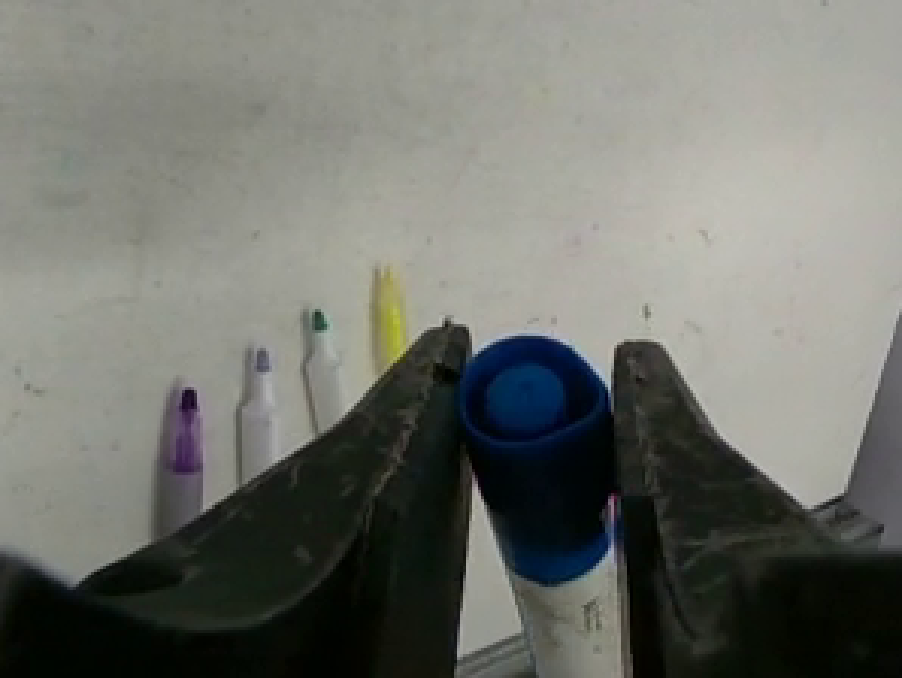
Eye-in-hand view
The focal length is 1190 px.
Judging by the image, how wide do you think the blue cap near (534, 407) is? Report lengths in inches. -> Maybe 0.5 inches.
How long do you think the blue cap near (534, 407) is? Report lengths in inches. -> About 1.1 inches.
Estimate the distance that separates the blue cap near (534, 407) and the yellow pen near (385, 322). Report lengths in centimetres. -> Close to 28.4 centimetres.
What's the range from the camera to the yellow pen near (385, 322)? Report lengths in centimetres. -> I'd estimate 40.1 centimetres.
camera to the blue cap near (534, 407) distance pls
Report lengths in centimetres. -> I'd estimate 12.4 centimetres.
